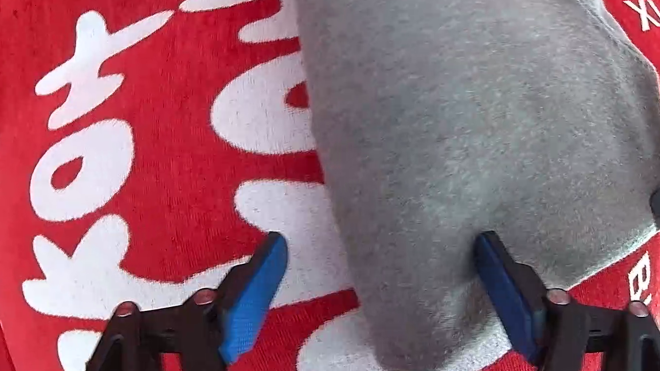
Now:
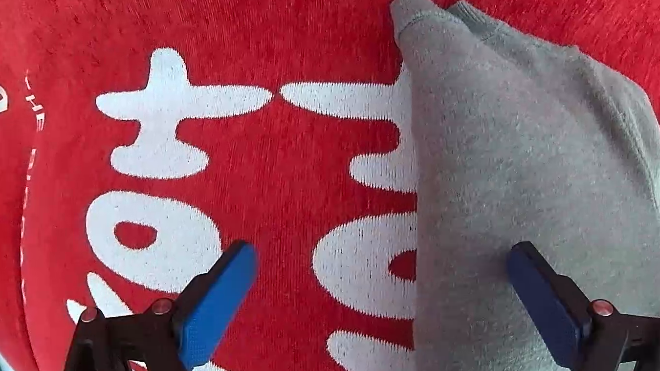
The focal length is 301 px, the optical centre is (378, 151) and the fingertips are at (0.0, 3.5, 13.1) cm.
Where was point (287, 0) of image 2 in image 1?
out of view
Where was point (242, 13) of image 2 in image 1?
out of view
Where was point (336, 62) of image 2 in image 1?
out of view
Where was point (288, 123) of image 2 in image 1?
[186, 25]
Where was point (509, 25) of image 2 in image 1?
out of view
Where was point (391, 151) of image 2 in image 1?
[275, 13]
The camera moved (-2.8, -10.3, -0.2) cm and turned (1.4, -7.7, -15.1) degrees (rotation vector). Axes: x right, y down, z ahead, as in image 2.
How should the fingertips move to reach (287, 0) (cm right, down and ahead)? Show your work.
Same point in image 1: out of view, so can't triangulate
Depth ~ 18.1 cm
Right of the camera ~ -6.3 cm
Down from the camera ~ -10.3 cm
From the fingertips = (right, down, depth) - fingertips = (-6.3, -10.3, 18.1) - (0.0, 3.5, 13.1) = (-6.3, -13.8, 5.0) cm
Would closing now pinch that exact spot? no
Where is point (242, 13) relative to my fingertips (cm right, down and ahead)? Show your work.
Same point in image 1: out of view, so can't triangulate
Depth ~ 18.5 cm
Right of the camera ~ -9.9 cm
Down from the camera ~ -9.9 cm
From the fingertips = (right, down, depth) - fingertips = (-9.9, -9.9, 18.5) - (0.0, 3.5, 13.1) = (-9.9, -13.4, 5.4) cm
Would closing now pinch that exact spot? no
